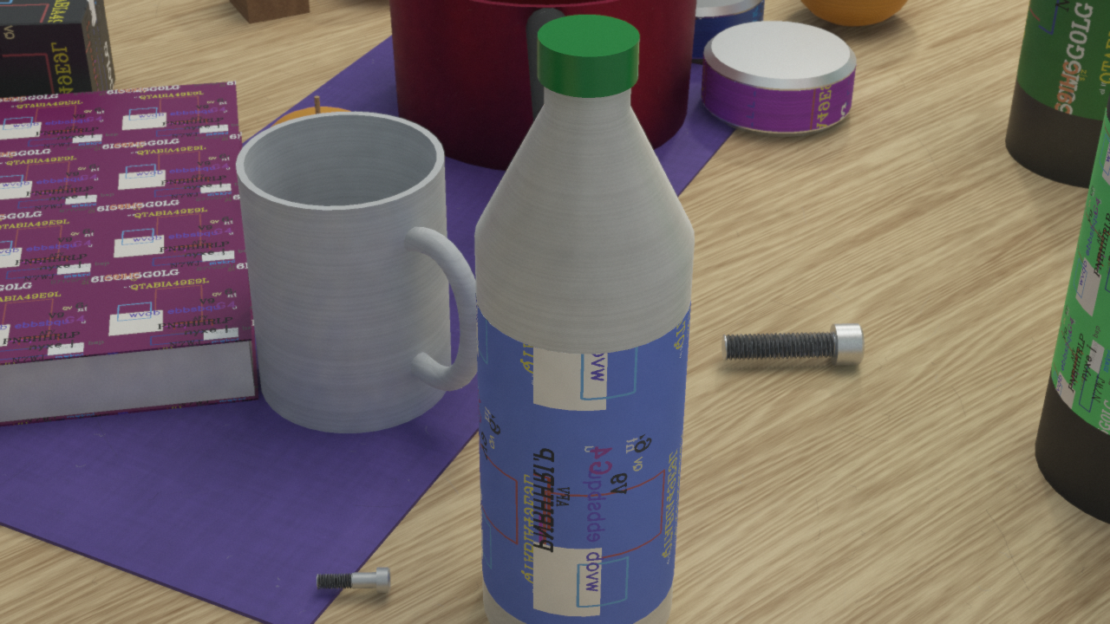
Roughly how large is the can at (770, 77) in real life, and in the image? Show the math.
Actual span: about 8.3 cm
Opposite edges: (703, 73), (853, 84)
Apparent span = sqrt((853 - 703)^2 + (84 - 73)^2) = 150 px
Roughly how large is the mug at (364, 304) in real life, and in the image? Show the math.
Actual span: about 13.4 cm
Opposite edges: (343, 111), (379, 429)
Apparent span = sqrt((379 - 343)^2 + (429 - 111)^2) = 320 px
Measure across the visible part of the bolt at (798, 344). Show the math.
Actual span: about 6.2 cm
Opposite edges: (721, 344), (864, 344)
Apparent span = 864 - 721 = 143 px
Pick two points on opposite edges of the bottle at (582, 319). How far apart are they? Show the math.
Actual span: about 6.8 cm
Opposite edges: (476, 319), (689, 319)
Apparent span = 689 - 476 = 213 px
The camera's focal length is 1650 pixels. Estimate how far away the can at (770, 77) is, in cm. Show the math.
Depth = focal length * actual span / apparent span = 1650 * 8.3 / 150 = 91.3 cm
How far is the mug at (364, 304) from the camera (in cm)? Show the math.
Depth = focal length * actual span / apparent span = 1650 * 13.4 / 320 = 69.1 cm
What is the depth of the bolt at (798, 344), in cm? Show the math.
Depth = focal length * actual span / apparent span = 1650 * 6.2 / 143 = 71.5 cm
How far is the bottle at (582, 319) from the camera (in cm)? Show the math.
Depth = focal length * actual span / apparent span = 1650 * 6.8 / 213 = 52.7 cm
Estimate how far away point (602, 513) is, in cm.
54.2
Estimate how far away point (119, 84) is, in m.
0.963
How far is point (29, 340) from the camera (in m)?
0.685
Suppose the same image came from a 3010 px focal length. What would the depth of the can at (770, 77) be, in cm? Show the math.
Depth = focal length * actual span / apparent span = 3010 * 8.3 / 150 = 166.6 cm
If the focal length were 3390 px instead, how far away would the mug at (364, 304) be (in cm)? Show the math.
Depth = focal length * actual span / apparent span = 3390 * 13.4 / 320 = 142.0 cm
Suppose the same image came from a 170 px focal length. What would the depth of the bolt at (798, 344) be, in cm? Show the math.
Depth = focal length * actual span / apparent span = 170 * 6.2 / 143 = 7.4 cm
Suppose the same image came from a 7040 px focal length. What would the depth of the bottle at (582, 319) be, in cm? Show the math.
Depth = focal length * actual span / apparent span = 7040 * 6.8 / 213 = 224.8 cm
